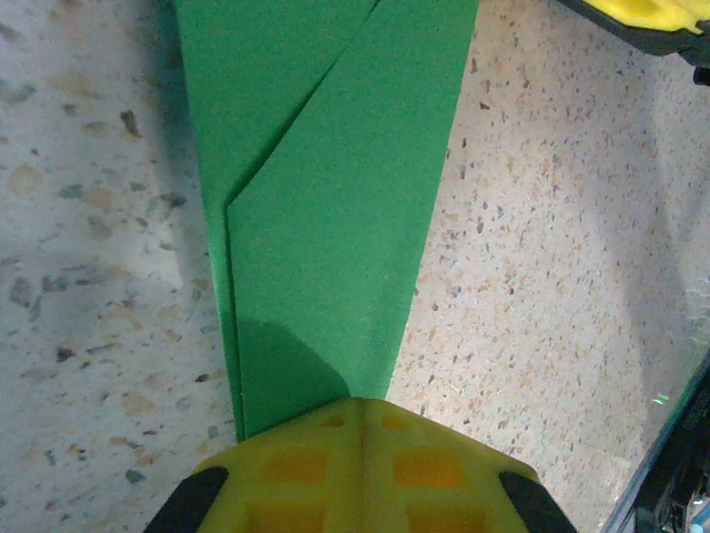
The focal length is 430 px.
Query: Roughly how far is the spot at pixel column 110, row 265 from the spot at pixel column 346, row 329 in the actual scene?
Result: 1.8 inches
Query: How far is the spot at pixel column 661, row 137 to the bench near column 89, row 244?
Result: 9.1 inches
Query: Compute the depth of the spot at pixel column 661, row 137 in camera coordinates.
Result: 7.7 inches
